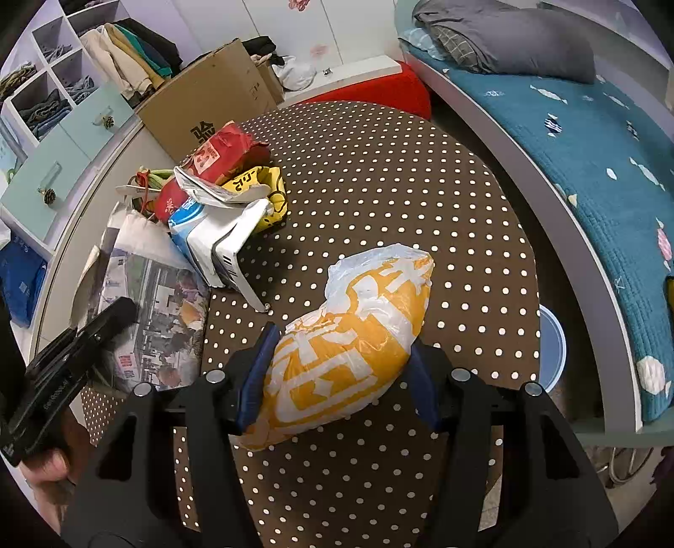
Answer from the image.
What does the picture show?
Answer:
A black gripper is around a crumpled orange-and-white plastic bag over a table, with a bag full of wrappers and newspaper to the left and a bed to the right.
Are the camera and the brown polka-dot tabletop at pixel [379, 190] less than 100 mm apart?
Answer:
no
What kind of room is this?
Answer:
A bedroom
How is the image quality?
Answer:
The image is evenly lit and fairly clear, with wide-angle distortion and dark corners.
